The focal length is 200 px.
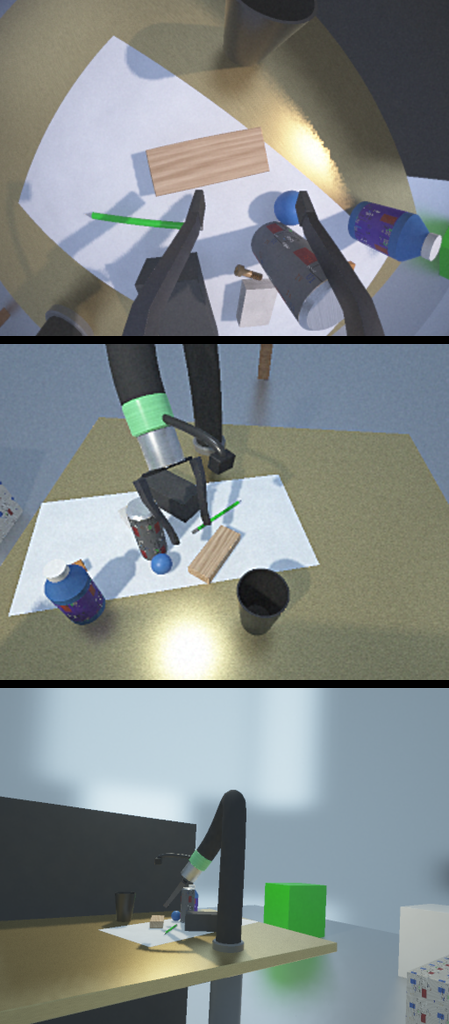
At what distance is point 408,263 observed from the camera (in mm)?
1241

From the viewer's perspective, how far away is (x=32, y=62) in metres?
0.177

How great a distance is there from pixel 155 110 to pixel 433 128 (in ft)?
1.896

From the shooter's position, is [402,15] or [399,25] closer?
[402,15]

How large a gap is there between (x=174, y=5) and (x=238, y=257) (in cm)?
33.5

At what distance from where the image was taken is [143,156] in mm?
210

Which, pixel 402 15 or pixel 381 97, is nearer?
pixel 402 15

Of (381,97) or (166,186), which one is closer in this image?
(166,186)

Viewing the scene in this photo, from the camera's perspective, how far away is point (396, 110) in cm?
37.9

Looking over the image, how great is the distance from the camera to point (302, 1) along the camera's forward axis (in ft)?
0.434

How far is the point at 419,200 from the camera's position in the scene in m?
1.206

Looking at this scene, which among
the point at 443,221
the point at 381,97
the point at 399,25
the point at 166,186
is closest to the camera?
the point at 166,186

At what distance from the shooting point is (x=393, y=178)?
26.2 centimetres

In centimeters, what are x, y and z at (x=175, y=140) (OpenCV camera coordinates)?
(-5.3, -2.9, 21.4)

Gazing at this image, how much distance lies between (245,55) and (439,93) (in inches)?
17.09

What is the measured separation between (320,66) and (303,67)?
3.1cm

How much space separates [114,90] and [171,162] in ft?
0.378

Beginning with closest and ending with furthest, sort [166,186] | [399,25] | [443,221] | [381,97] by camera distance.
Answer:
[166,186] < [399,25] < [381,97] < [443,221]

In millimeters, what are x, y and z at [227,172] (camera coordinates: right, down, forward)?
(3, 4, 198)

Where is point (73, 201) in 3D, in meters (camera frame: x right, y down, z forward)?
(-0.185, 0.040, 0.199)

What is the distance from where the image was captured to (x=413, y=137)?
37.4cm

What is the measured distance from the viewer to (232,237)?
0.745 ft

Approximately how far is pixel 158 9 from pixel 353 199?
37.5 cm
